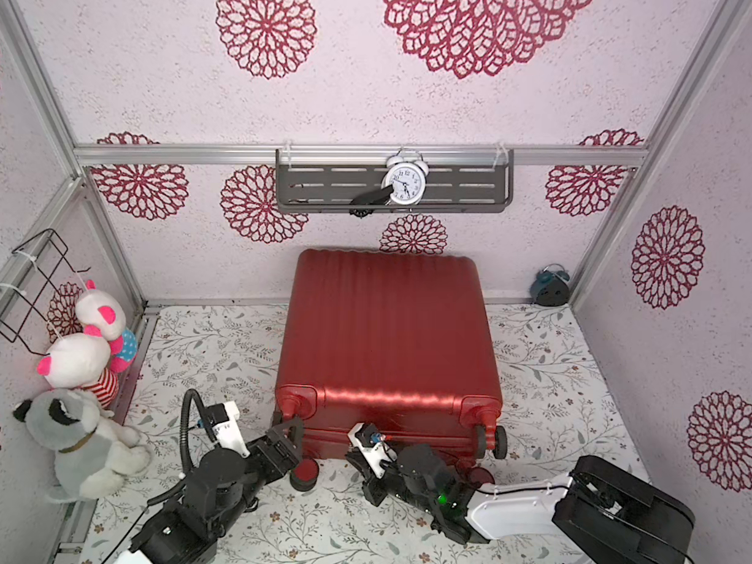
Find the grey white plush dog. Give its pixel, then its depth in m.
(88, 443), 0.845 m
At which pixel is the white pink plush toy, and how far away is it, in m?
(102, 315), 0.937 m
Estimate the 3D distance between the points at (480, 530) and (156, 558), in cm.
42.7
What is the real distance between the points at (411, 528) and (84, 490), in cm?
62.4
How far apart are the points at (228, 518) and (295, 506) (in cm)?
29.9
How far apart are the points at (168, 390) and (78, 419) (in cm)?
26.8
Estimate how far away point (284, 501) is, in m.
0.896
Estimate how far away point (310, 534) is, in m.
0.856
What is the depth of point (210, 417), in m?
0.668
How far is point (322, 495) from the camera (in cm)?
90.4
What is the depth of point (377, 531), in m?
0.857
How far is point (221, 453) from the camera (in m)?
0.589
